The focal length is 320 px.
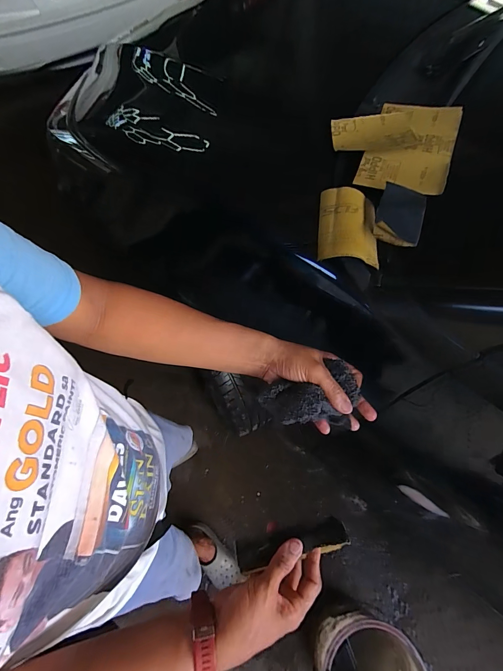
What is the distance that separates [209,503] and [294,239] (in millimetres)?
1127

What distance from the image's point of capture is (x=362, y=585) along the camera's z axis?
1.25 m

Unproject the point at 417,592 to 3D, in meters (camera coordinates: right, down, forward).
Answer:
(0.655, 1.015, 1.256)

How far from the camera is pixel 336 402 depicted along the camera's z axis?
40.4 centimetres

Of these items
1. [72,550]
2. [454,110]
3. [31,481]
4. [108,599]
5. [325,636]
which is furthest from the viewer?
[325,636]

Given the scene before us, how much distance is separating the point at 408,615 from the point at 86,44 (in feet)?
10.41

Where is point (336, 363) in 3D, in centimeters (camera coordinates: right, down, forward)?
(11.2, 3.7, 41.9)

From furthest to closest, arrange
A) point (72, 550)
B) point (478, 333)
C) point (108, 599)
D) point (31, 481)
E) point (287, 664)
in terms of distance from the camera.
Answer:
1. point (287, 664)
2. point (108, 599)
3. point (478, 333)
4. point (72, 550)
5. point (31, 481)

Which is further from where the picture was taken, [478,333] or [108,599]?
[108,599]

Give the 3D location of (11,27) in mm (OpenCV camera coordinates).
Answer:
(-1239, -1587, 1638)

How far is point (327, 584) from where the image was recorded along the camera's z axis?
127.3 cm

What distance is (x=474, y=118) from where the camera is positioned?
0.79 meters

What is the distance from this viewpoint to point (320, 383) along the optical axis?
405mm

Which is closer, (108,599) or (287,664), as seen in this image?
(108,599)

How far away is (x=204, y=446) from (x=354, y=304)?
1.14 metres

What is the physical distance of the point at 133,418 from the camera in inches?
18.38

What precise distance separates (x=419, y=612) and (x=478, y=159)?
5.339 ft

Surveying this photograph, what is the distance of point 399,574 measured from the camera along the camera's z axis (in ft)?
4.07

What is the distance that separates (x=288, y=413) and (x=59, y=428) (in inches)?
9.90

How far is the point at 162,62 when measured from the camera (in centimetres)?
81.7

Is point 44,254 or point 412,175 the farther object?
point 412,175

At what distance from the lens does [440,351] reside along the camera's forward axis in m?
0.45

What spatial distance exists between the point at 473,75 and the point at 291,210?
51.9cm
